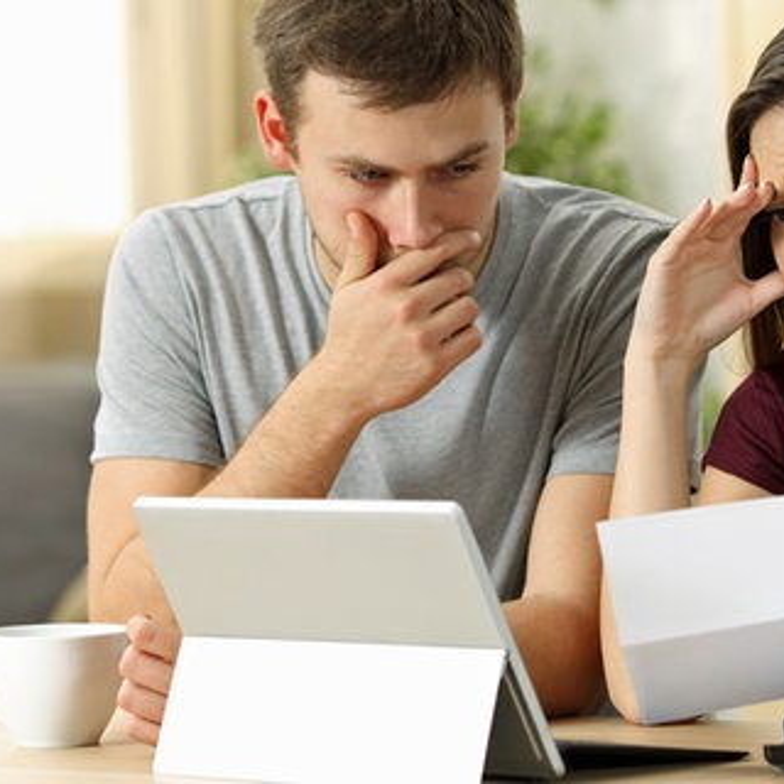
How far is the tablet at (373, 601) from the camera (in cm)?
162.5
